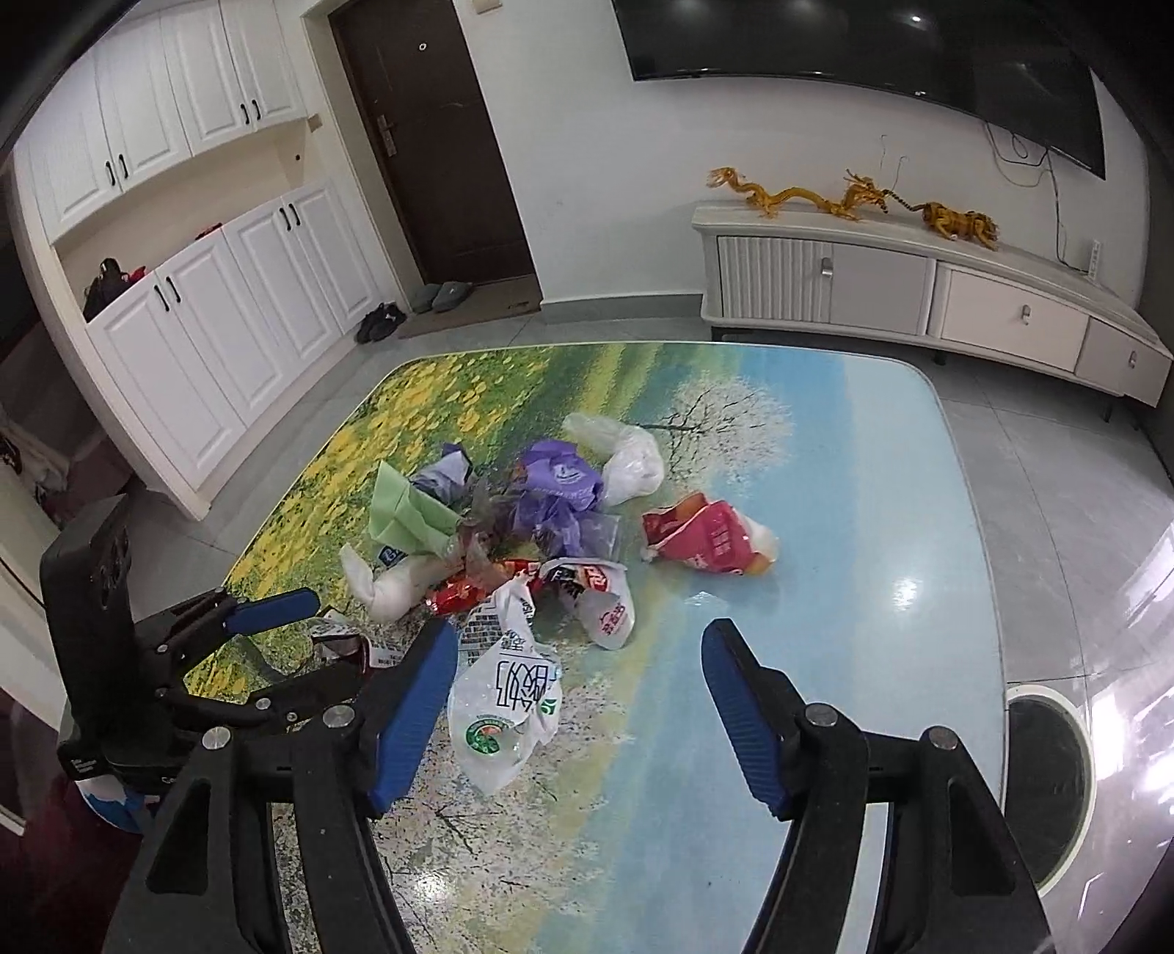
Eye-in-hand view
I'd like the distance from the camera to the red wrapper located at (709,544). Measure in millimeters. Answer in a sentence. The red wrapper located at (709,544) lies at roughly 222 millimeters from the camera.
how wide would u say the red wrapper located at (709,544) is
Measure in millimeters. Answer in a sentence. Side to side, the width of the red wrapper located at (709,544) is about 38 millimeters.
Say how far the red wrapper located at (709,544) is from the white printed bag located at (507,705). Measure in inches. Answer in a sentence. The red wrapper located at (709,544) and the white printed bag located at (507,705) are 4.9 inches apart.
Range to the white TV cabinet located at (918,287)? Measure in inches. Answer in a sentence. Seen from the camera, the white TV cabinet located at (918,287) lies at a depth of 31.1 inches.
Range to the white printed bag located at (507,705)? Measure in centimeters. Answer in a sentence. Relative to the camera, the white printed bag located at (507,705) sits at a depth of 17.0 centimeters.
